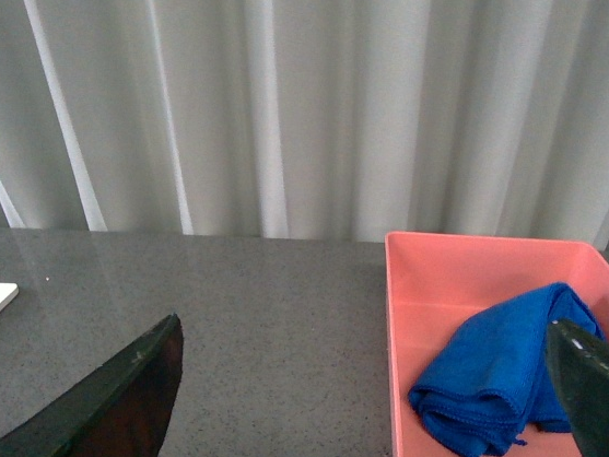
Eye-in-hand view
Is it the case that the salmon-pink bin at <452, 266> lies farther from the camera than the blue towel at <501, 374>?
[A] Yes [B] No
[A] Yes
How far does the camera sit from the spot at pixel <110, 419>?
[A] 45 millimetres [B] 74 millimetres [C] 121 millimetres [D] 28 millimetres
[B] 74 millimetres
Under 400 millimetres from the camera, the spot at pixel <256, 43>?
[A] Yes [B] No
[B] No
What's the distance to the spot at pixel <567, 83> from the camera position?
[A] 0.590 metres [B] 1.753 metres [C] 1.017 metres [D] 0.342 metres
[A] 0.590 metres
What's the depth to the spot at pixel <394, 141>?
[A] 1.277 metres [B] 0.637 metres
[B] 0.637 metres
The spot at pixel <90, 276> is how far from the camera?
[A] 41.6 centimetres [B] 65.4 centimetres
[B] 65.4 centimetres
